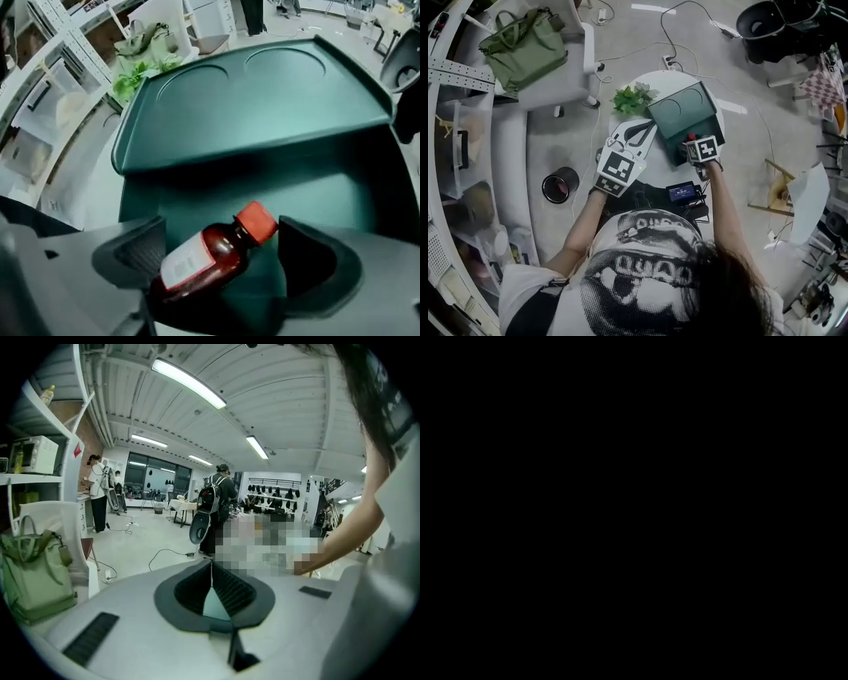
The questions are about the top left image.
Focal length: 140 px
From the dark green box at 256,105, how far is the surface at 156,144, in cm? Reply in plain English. The dark green box at 256,105 and the surface at 156,144 are 8.7 centimetres apart.
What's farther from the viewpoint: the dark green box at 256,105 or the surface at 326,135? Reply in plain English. Checking the dark green box at 256,105 against the surface at 326,135, the farther from the camera turns out to be the dark green box at 256,105.
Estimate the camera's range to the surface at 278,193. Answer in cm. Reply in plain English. The distance from the camera to the surface at 278,193 is 12.8 centimetres.
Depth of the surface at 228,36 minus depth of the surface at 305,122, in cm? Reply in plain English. Relative to the camera, the surface at 228,36 is deeper than the surface at 305,122 by 80.4 centimetres.
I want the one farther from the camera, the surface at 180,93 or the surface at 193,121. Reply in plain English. Of the surface at 180,93 and the surface at 193,121, the one with the larger depth is the surface at 180,93.
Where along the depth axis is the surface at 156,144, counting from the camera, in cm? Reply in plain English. From where the picture was taken, the surface at 156,144 is about 11.2 centimetres away.
